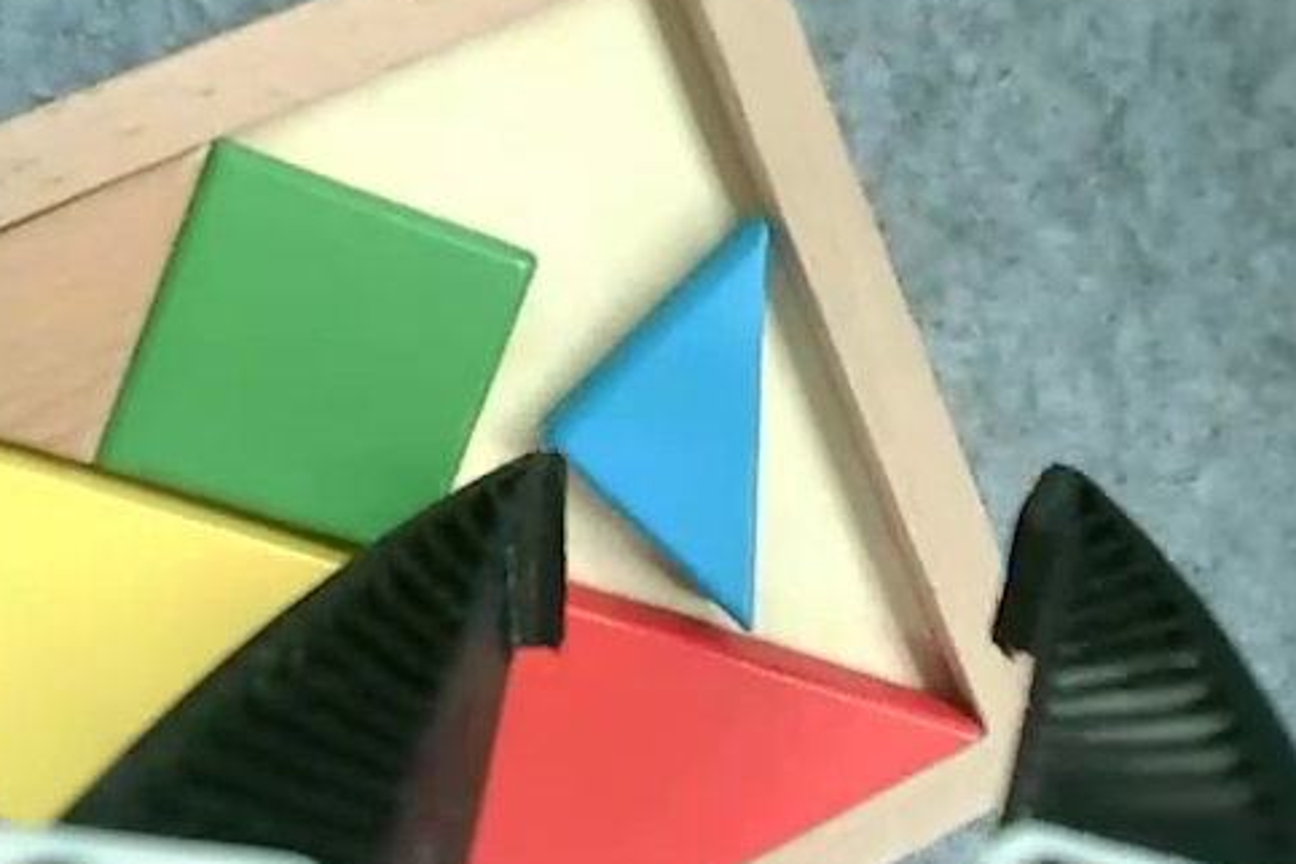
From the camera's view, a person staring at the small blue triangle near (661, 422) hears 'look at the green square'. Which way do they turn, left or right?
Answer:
left
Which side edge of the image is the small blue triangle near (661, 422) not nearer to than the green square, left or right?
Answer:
left
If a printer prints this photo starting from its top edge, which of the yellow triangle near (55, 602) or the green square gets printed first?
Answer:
the green square
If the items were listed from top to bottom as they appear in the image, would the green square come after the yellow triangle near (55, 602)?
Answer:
no
